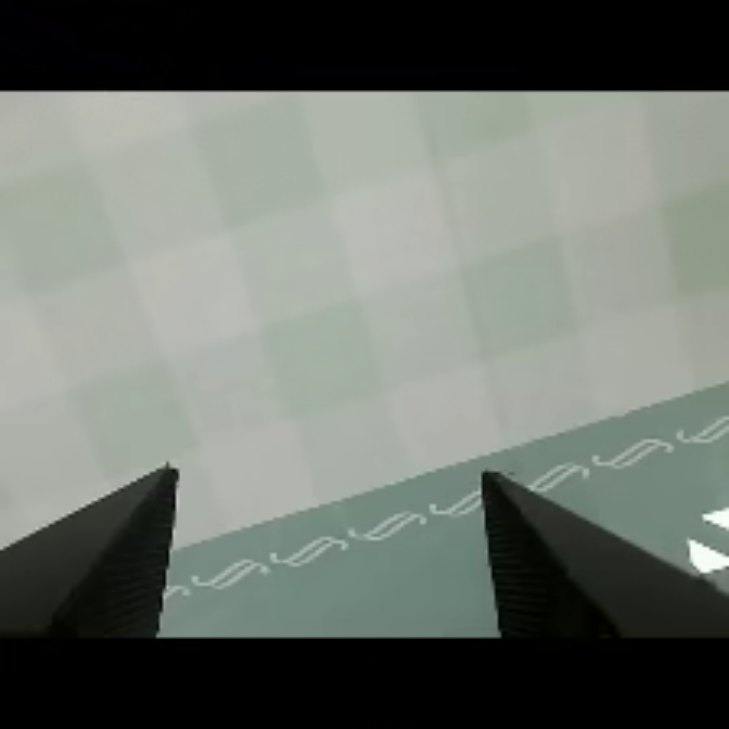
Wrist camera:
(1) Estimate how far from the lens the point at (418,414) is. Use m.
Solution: Around 0.311 m
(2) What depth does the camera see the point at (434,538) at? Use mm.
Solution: Around 327 mm
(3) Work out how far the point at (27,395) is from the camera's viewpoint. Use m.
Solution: Around 0.302 m
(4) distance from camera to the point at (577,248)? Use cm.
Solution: Around 29.4 cm
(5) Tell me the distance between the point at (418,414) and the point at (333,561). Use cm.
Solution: Around 7.3 cm
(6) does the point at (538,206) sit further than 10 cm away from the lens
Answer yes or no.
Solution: Yes
